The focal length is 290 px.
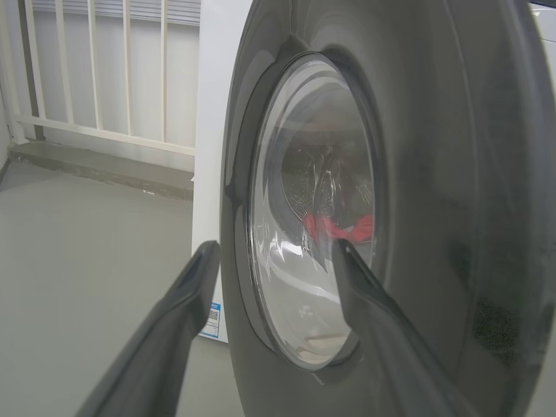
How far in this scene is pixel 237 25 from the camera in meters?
0.40

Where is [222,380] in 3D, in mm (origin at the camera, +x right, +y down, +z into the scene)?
(-119, 366, 602)

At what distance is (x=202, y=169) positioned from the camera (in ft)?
1.62

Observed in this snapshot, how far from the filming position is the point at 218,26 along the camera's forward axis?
1.374 ft

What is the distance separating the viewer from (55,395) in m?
0.52

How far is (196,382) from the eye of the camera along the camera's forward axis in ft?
1.93

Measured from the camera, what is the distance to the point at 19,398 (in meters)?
0.50

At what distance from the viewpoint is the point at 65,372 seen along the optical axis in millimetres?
560

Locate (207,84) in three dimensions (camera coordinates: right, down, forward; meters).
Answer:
(-0.113, -0.200, 0.448)

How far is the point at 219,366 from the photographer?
628mm

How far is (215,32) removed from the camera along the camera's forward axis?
1.381ft
